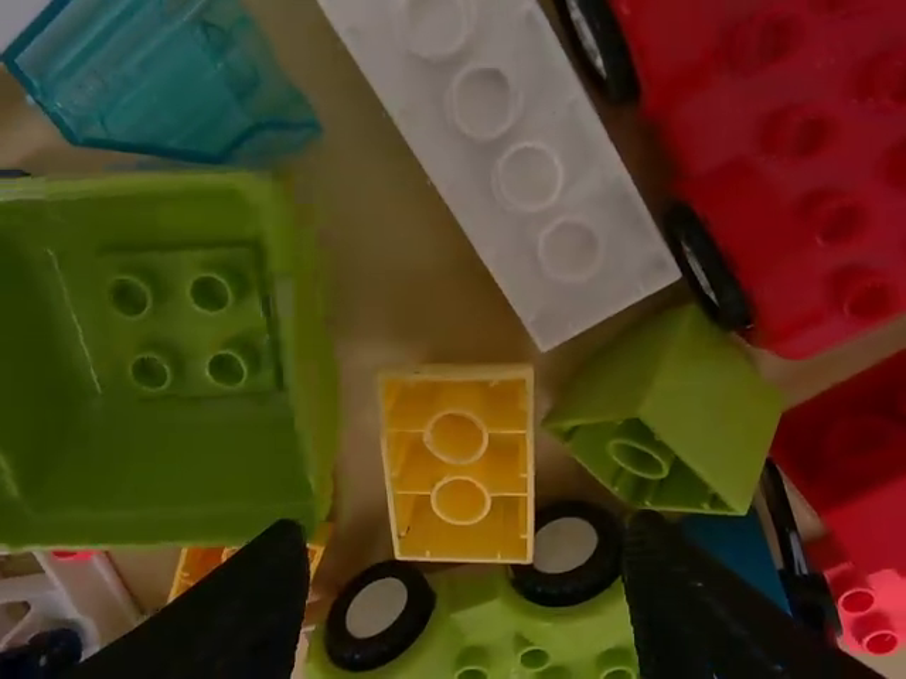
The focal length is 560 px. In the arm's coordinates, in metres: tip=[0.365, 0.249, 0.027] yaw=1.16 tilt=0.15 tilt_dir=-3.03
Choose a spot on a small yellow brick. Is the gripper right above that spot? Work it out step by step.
Small yellow brick: at (459, 468)
Where the gripper would land: (476, 464)
Gap right in the picture ≈ -0.004 m
Gap up in the picture ≈ -0.003 m
Picture right, in the arm's axes = (cos(yaw), sin(yaw)) = (cos(1.16), sin(1.16)) = (0.399, 0.917)
Picture up, in the arm's axes = (-sin(yaw), cos(yaw)) = (-0.917, 0.399)
Move = gap right · picture right + gap up · picture up = -0.004 · (0.399, 0.917) + (-0.003) · (-0.917, 0.399) = (0.001, -0.005) m
Goal = tip + move = (0.365, 0.249) + (0.001, -0.005) = (0.366, 0.244) m
Distance to move = √(0.001² + (-0.005)²) = 0.005 m
Lined up (within 0.02 m)? 0.005 < 0.02, so yes
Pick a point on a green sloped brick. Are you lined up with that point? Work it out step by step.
Green sloped brick: at (666, 409)
Where the gripper would land: (476, 464)
Gap right in the picture ≈ 0.036 m
Gap up in the picture ≈ 0.017 m
Picture right, in the arm's axes = (cos(yaw), sin(yaw)) = (cos(1.16), sin(1.16)) = (0.399, 0.917)
Picture up, in the arm's axes = (-sin(yaw), cos(yaw)) = (-0.917, 0.399)
Move = gap right · picture right + gap up · picture up = 0.036 · (0.399, 0.917) + 0.017 · (-0.917, 0.399) = (-0.001, 0.040) m
Goal = tip + move = (0.365, 0.249) + (-0.001, 0.040) = (0.364, 0.289) m
Distance to move = √((-0.001)² + 0.040²) = 0.040 m
Lined up (within 0.02 m)? 0.040 ≥ 0.02, so no
